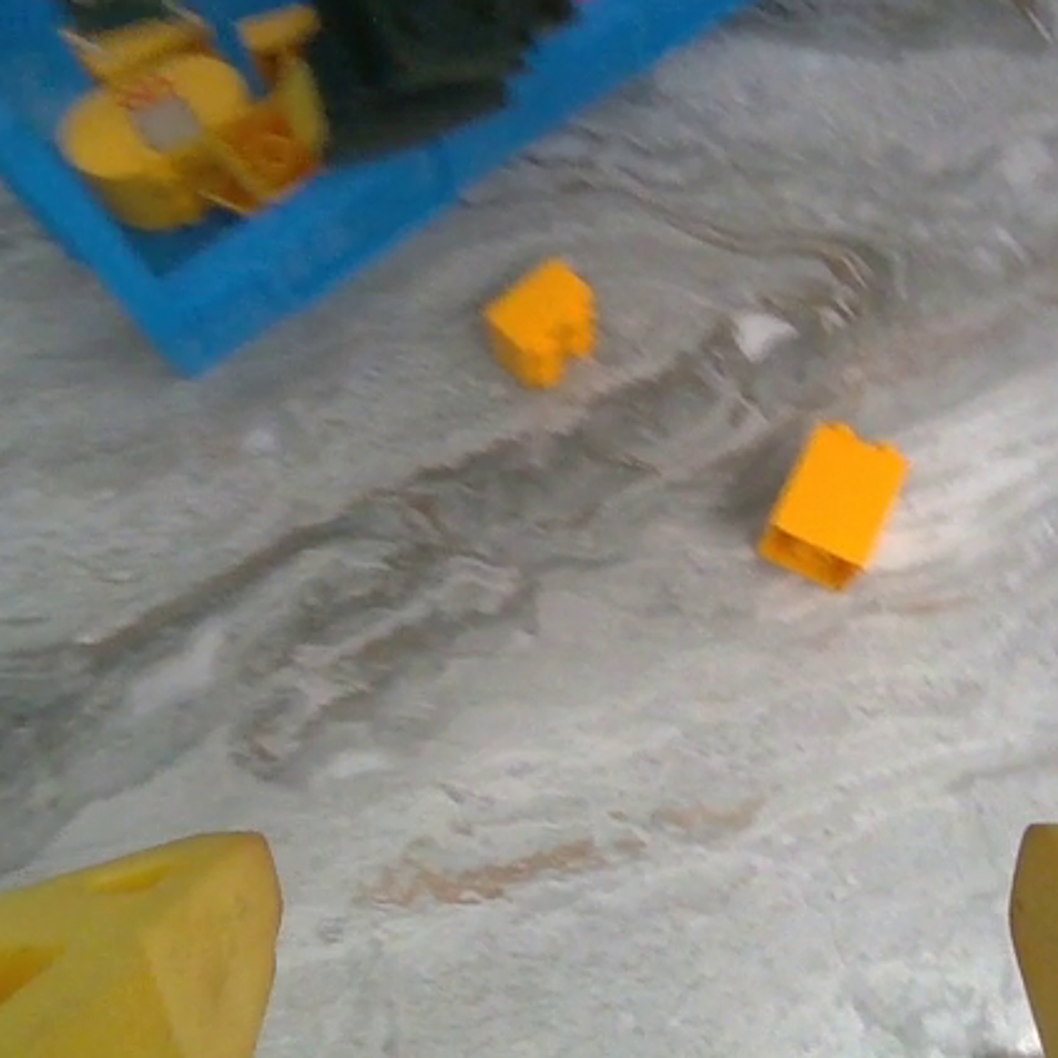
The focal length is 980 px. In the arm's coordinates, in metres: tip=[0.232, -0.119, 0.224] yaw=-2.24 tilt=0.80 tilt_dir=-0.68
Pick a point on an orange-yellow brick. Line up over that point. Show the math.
Orange-yellow brick: at (541, 322)
Going straight down, the gripper lands at: (631, 881)
Gap right in the picture ≈ -0.030 m
Gap up in the picture ≈ 0.171 m
Picture right, in the arm's axes = (cos(yaw), sin(yaw)) = (cos(-2.24), sin(-2.24)) = (-0.620, -0.784)
Picture up, in the arm's axes = (-sin(yaw), cos(yaw)) = (0.784, -0.620)
Move = gap right × picture right + gap up × picture up = -0.030 × (-0.620, -0.784) + 0.171 × (0.784, -0.620) = (0.153, -0.083) m
Target = tip + move = (0.232, -0.119) + (0.153, -0.083) = (0.385, -0.202) m
Distance to move = √(0.153² + (-0.083)²) = 0.174 m
Lined up to begin with (within 0.02 m)? 0.174 ≥ 0.02, so no
